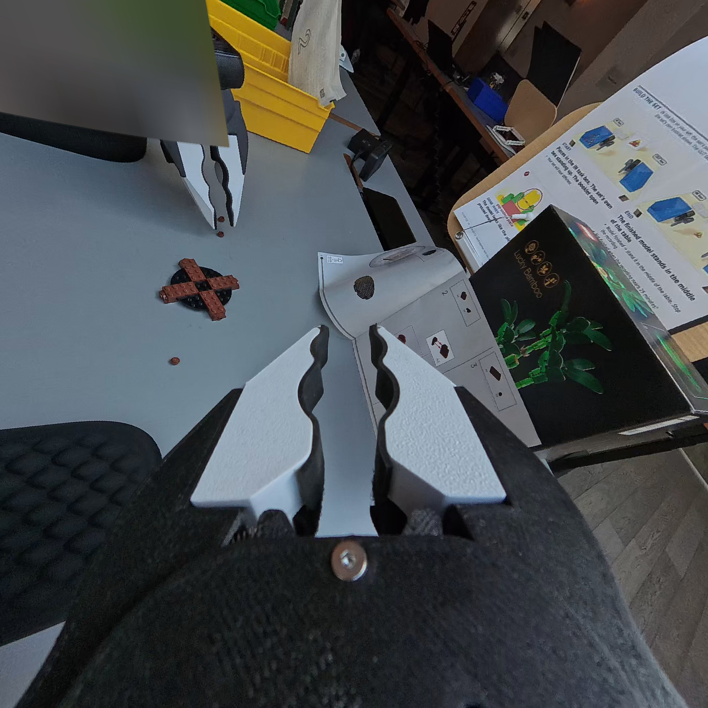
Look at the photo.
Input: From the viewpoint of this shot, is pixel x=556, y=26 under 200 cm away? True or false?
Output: False.
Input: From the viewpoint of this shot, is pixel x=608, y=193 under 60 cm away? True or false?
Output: True.
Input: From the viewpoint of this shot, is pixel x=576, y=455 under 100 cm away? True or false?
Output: False.
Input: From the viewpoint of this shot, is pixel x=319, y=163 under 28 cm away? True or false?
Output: False.
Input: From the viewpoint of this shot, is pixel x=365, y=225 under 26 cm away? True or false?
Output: False.
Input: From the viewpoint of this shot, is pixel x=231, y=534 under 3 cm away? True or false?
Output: False.
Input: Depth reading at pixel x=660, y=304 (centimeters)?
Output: ~30.6 cm.
